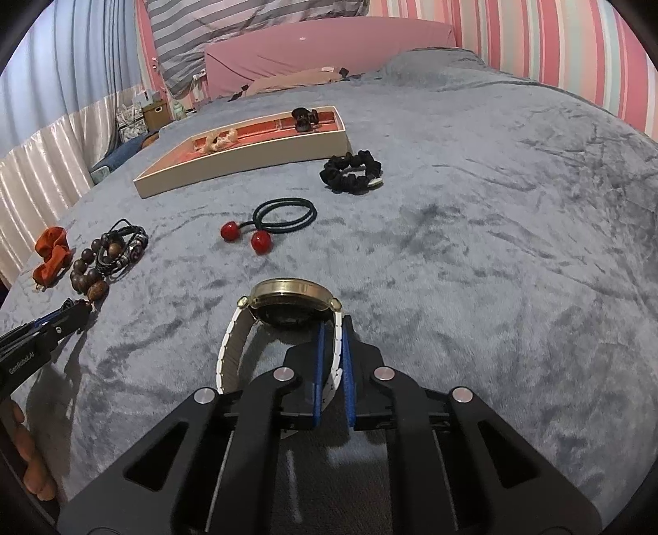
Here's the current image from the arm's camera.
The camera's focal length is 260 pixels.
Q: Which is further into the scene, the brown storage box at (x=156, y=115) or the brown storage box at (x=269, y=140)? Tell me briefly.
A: My answer is the brown storage box at (x=156, y=115).
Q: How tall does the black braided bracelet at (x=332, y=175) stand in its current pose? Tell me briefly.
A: It stands 2cm high.
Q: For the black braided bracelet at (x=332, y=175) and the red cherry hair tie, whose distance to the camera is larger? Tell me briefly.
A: I'd go with the black braided bracelet.
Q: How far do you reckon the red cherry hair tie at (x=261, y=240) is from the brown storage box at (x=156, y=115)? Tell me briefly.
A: Best guess: 242cm.
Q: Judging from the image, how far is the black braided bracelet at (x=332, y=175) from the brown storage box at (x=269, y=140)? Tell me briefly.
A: 11cm
